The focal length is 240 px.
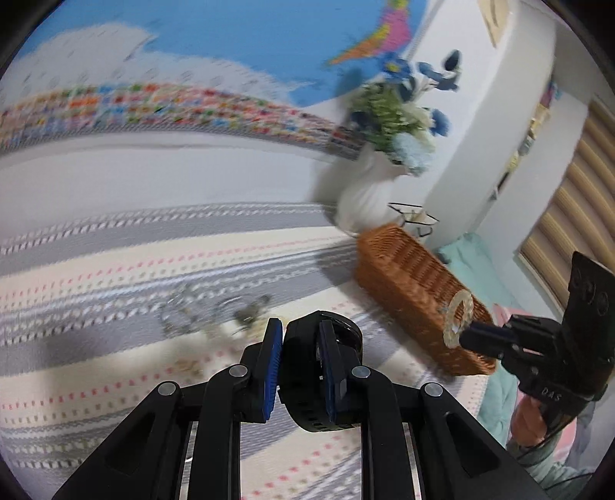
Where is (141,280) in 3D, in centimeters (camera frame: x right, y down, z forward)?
(-17.2, 1.9, 21.0)

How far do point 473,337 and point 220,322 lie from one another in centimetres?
23.0

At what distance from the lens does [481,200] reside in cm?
69.2

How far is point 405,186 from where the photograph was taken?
2.200ft

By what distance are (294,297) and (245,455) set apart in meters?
0.191

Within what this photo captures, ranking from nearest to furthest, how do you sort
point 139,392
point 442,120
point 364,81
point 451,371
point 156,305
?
point 139,392 → point 156,305 → point 451,371 → point 364,81 → point 442,120

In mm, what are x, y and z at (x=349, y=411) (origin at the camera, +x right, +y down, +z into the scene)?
(15, 48, 65)

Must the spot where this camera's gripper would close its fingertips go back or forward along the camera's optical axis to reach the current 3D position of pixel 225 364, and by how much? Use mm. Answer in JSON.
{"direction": "forward", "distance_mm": 63}

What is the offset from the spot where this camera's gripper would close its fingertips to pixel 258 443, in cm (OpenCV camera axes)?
(-3.6, 11.3, 1.9)

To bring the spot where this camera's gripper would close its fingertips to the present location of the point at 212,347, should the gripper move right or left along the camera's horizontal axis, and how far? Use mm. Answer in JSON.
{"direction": "left", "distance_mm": 84}

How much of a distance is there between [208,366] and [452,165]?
100.1cm

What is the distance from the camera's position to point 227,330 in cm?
22.0

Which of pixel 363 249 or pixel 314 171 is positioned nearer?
pixel 363 249

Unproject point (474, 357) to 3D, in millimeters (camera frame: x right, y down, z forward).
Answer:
(228, 126, 235)

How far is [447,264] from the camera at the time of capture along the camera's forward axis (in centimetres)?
50.1

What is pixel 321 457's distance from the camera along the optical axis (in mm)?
156

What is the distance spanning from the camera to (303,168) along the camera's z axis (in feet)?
1.311

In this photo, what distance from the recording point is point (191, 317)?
0.212 m

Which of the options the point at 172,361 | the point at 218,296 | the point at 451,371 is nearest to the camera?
the point at 172,361

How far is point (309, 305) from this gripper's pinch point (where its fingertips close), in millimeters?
158

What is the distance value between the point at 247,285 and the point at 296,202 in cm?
23.5

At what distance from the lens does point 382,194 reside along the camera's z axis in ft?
1.315

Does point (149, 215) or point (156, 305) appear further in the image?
point (149, 215)

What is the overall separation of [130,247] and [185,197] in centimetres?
11.1

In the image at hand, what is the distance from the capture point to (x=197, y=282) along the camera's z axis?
0.245m

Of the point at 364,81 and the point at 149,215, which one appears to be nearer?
the point at 149,215

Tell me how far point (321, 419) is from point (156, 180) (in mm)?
313
